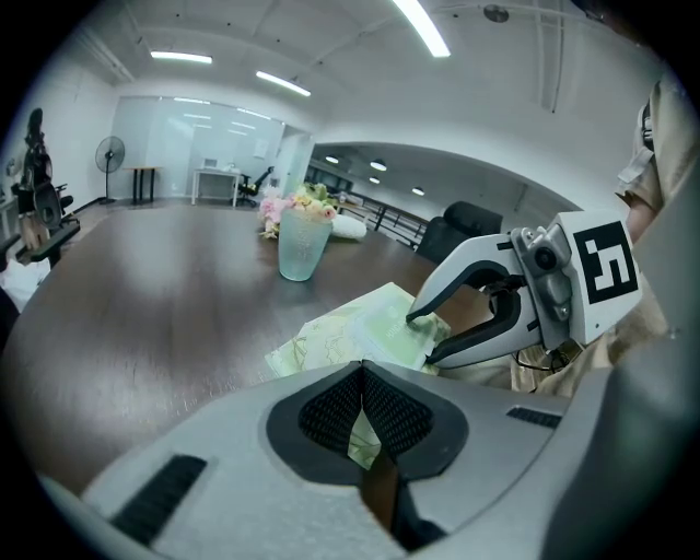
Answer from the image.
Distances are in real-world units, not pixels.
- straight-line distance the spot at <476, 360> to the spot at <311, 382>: 12.0 cm
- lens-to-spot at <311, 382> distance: 7.8 cm
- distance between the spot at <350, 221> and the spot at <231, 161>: 480.6 cm
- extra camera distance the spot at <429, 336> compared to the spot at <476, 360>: 4.8 cm
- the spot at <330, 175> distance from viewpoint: 470.4 cm
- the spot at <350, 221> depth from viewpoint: 56.0 cm
